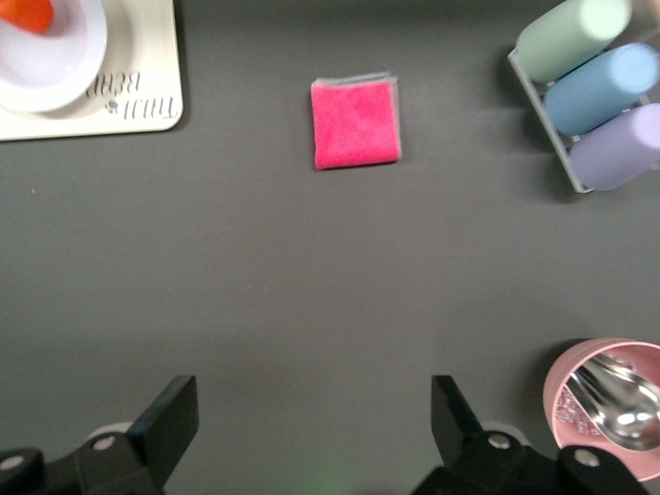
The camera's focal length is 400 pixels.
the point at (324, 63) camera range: 562 mm
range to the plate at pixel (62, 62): 573 mm
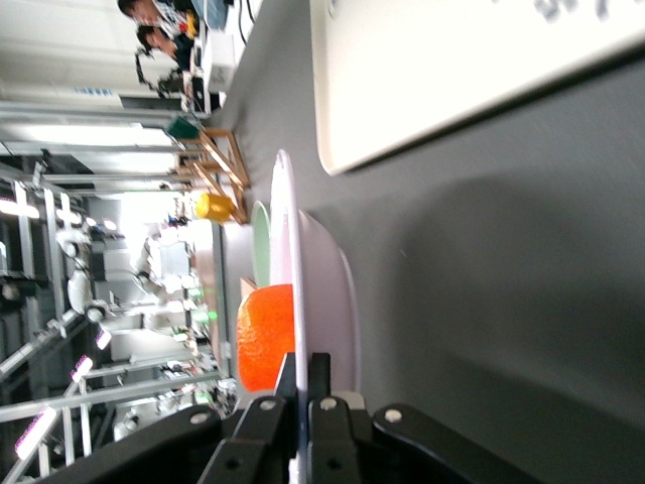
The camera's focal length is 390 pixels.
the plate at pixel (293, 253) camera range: 159 mm
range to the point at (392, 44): 287 mm
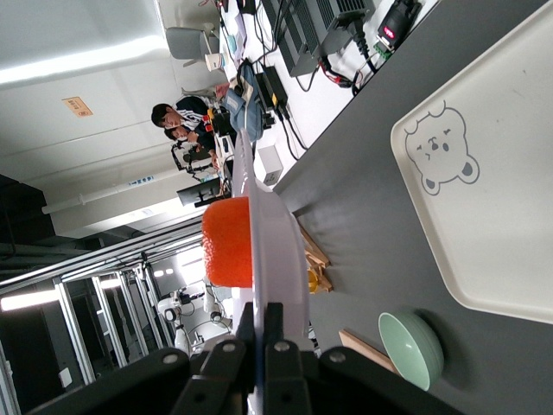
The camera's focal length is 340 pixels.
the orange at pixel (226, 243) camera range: 188 mm
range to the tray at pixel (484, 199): 372 mm
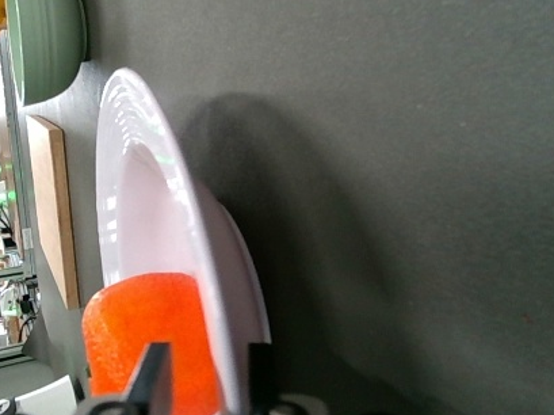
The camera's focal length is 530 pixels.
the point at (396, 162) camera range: 135 mm
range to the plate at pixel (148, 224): 269 mm
